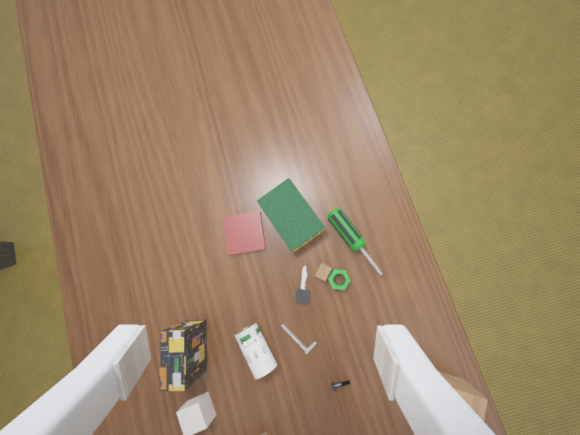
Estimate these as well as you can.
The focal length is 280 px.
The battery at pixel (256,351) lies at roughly 0.37 m from the camera.
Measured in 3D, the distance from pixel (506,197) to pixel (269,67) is 1.07 m.
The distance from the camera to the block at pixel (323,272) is 0.39 m.
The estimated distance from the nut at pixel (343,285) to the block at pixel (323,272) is 0.03 m.
